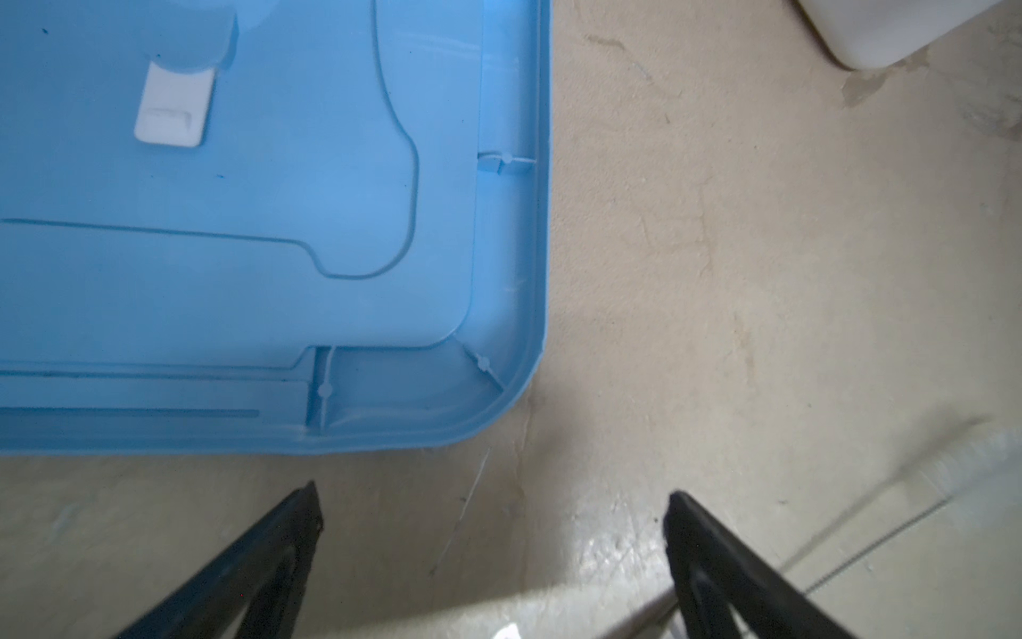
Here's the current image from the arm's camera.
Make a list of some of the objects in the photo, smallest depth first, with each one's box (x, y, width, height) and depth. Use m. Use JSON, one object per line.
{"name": "blue plastic lid", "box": [0, 0, 541, 428], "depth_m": 0.115}
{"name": "white plastic piece", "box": [134, 62, 81, 85], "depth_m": 0.115}

